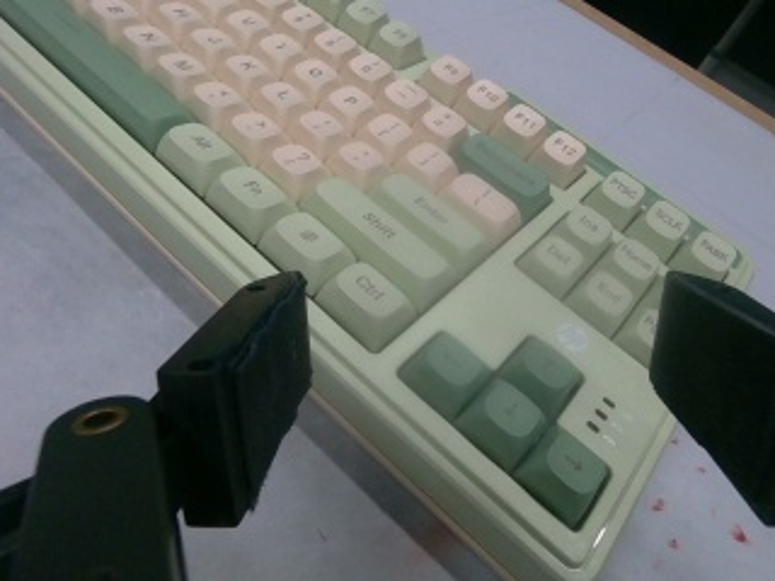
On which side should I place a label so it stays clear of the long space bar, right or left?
right

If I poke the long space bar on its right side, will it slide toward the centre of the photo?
no

